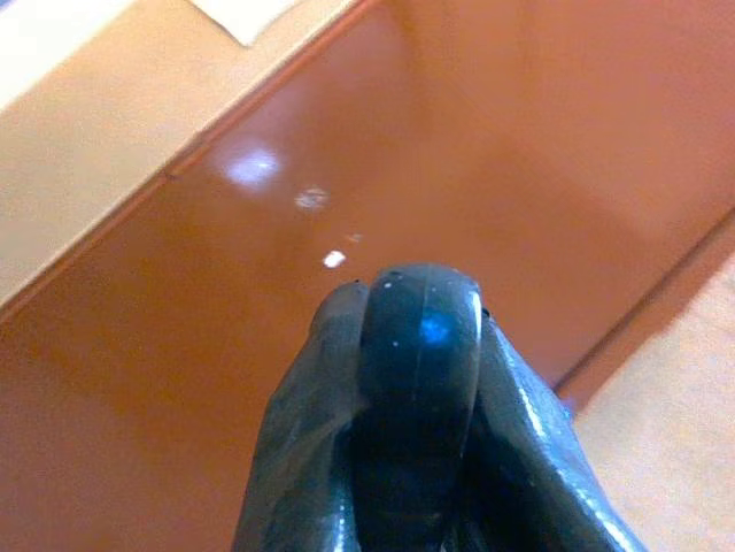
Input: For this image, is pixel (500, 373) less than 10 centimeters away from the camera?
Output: yes
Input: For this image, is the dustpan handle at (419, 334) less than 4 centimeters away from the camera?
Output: no
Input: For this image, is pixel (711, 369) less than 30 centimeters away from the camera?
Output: no
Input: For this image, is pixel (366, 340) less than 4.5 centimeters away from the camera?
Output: no
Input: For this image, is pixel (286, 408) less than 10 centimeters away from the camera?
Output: yes
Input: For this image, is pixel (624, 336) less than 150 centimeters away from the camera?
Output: yes
